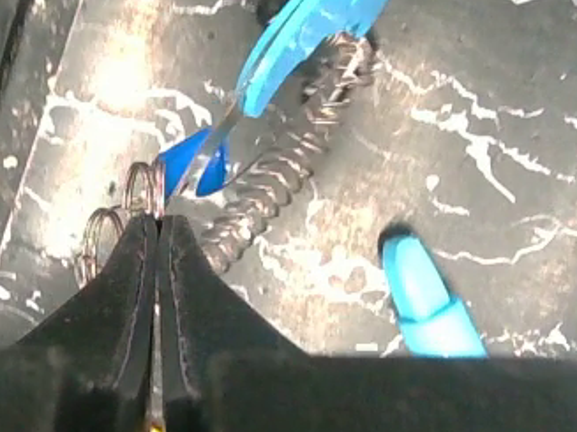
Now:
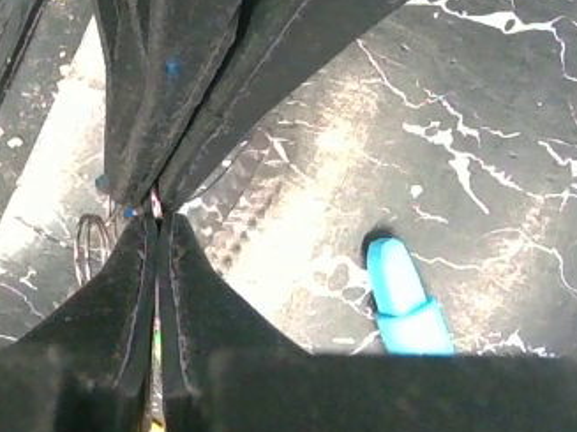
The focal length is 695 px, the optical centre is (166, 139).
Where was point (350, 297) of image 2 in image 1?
[369, 300]
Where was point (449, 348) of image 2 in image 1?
[479, 349]
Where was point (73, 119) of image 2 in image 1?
[63, 134]
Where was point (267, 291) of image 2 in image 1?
[280, 300]
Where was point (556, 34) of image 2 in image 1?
out of view
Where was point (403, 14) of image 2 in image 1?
out of view
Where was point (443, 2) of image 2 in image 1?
out of view
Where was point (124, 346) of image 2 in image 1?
on the gripper
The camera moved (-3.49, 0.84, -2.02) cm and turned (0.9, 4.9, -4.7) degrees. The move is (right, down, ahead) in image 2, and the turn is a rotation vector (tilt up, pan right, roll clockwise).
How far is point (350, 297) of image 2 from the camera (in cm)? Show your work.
In image 1: (369, 300)
Lens distortion: small
Corrected for the turn = (369, 300) rotated by (-0.9, -4.9, 4.7) degrees = (293, 322)
Shift in x = 293 - 350 = -57 px
Pixels from centre = 293 - 166 = 127 px
Depth = (focal length × move right - pixels from centre × move ahead) / shift = (695 × (-3.49) - 127 × (-2.02)) / (-57) = (-2425.55 - (-256.54)) / (-57) = -2169.01 / (-57) = 38.1 cm
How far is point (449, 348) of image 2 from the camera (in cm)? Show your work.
In image 1: (479, 349)
Lens distortion: small
Corrected for the turn = (479, 349) rotated by (-0.9, -4.9, 4.7) degrees = (394, 376)
Shift in x = 394 - 449 = -55 px
Pixels from centre = 394 - 166 = 228 px
Depth = (focal length × move right - pixels from centre × move ahead) / shift = (695 × (-3.49) - 228 × (-2.02)) / (-55) = (-2425.55 - (-460.56)) / (-55) = -1964.99 / (-55) = 35.7 cm
